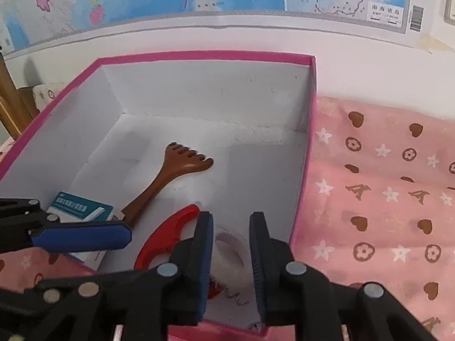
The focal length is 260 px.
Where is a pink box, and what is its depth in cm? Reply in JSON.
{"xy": [199, 54], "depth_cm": 27.2}
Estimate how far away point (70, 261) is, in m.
0.23
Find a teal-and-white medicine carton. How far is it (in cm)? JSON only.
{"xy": [81, 208], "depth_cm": 23.6}
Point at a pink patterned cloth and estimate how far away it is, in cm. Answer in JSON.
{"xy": [408, 227], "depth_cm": 20.9}
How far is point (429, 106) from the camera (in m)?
0.24
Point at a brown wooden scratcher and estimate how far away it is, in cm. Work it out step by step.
Pixel: (174, 173)
Edges: (125, 206), (196, 151)
Size in the image = sqrt((196 - 125)^2 + (206 - 151)^2) = 90 px
True size ≈ 10.2 cm
Distance from the camera = focal length * true size / size in the image = 260 * 10.2 / 90 = 29.5 cm
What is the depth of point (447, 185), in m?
0.24
